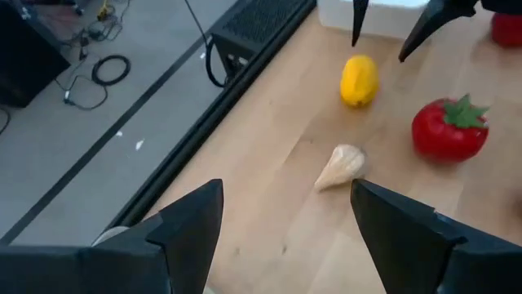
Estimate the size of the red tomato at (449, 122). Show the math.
Physical size ≈ 6.6 cm
Endpoints: (448, 99), (451, 162)
Size in the image = sqrt((451 - 448)^2 + (162 - 99)^2) = 63 px
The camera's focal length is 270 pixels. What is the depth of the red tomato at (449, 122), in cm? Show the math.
Distance = focal length * physical size / size in the image = 270 * 6.6 / 63 = 28.3 cm
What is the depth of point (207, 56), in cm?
128.2
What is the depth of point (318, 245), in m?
0.28
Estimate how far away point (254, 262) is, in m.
0.28
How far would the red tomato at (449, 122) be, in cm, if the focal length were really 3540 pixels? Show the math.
Distance = focal length * physical size / size in the image = 3540 * 6.6 / 63 = 370.9 cm
